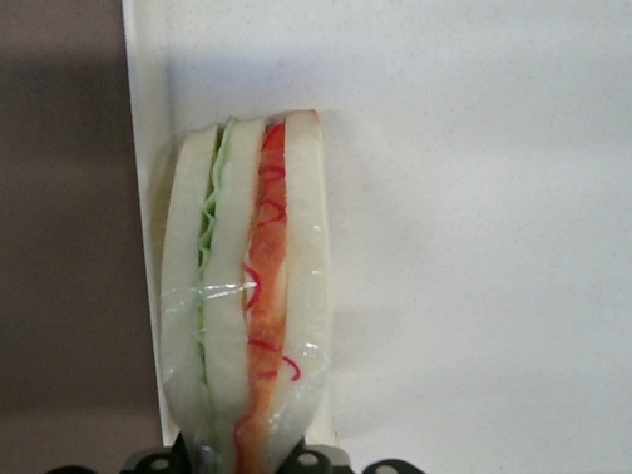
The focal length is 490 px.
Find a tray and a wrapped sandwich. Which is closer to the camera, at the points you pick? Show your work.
Tray: pixel (509, 201), depth ≈ 19.5 cm
Wrapped sandwich: pixel (242, 325), depth ≈ 12.1 cm
Comparison: 12.1 < 19.5
Answer: wrapped sandwich
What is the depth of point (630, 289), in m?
0.22
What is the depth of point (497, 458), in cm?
25.3
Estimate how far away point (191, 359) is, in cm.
12.1
